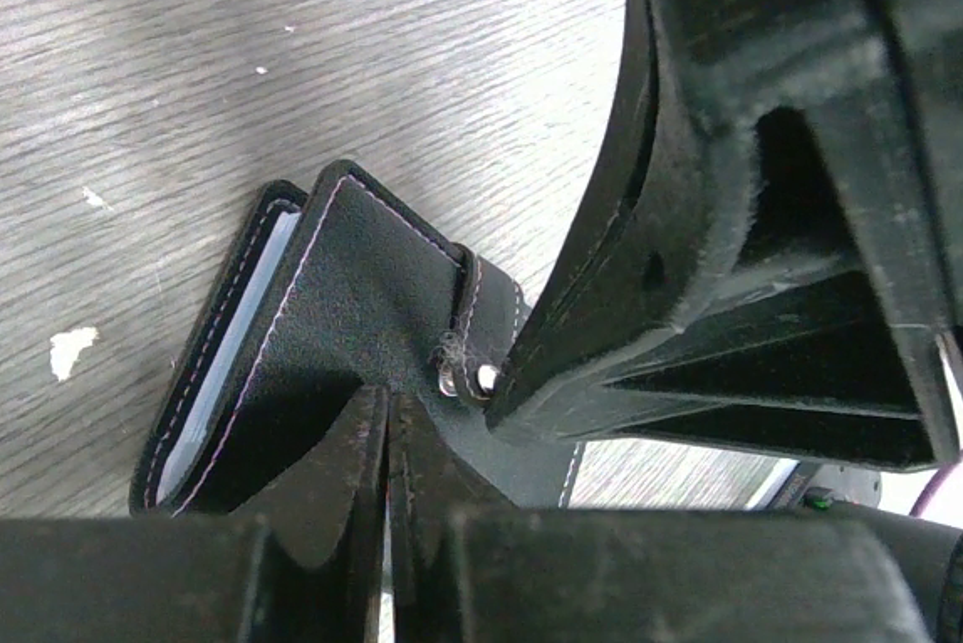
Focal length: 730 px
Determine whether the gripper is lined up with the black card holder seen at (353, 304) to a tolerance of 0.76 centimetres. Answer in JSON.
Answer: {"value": false}
